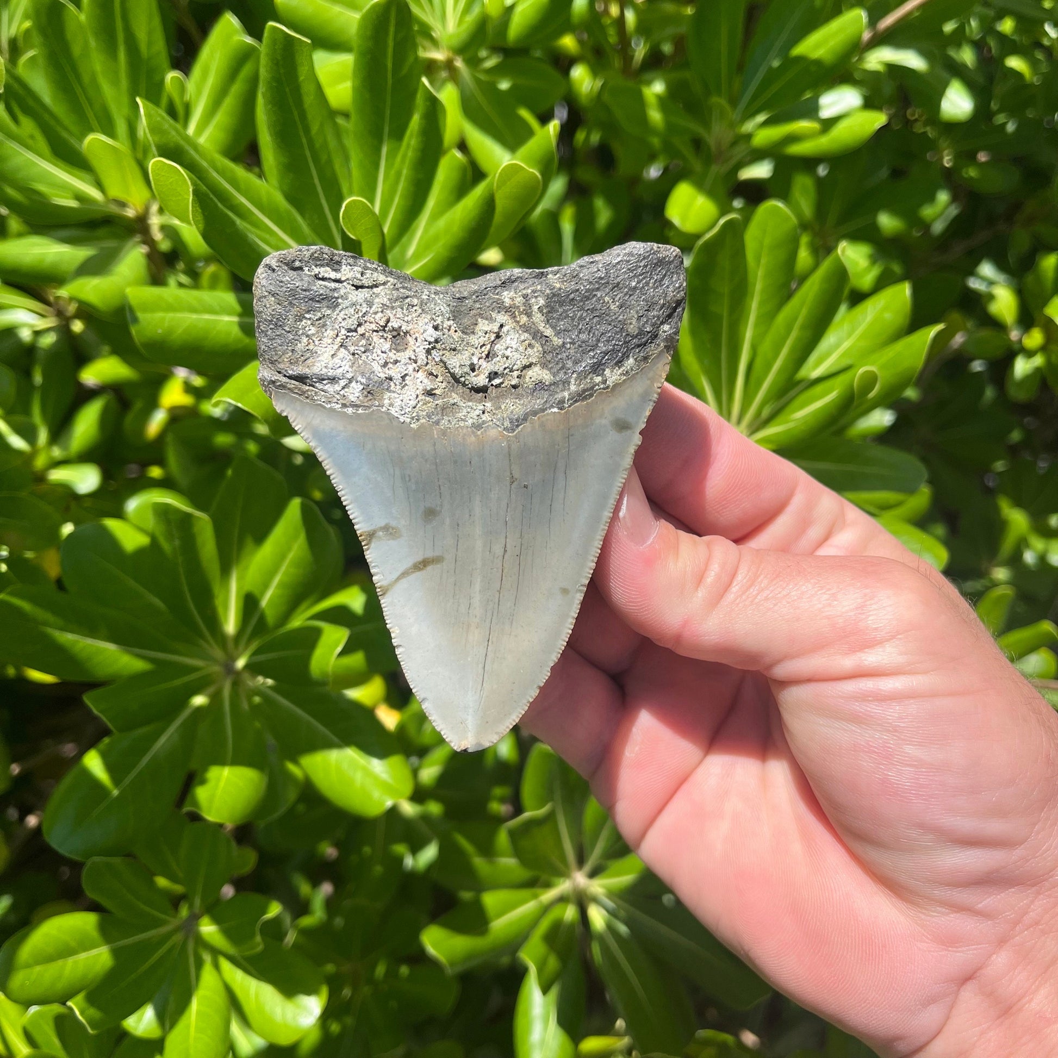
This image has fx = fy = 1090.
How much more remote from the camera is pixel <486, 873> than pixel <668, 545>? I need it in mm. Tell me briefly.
Something like 67 millimeters.
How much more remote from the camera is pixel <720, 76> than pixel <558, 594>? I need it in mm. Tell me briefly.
Something like 60 millimeters.
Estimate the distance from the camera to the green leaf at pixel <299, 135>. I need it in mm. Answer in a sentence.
It's 262 millimeters away.
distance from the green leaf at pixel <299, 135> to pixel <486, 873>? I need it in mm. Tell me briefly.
Close to 207 millimeters.
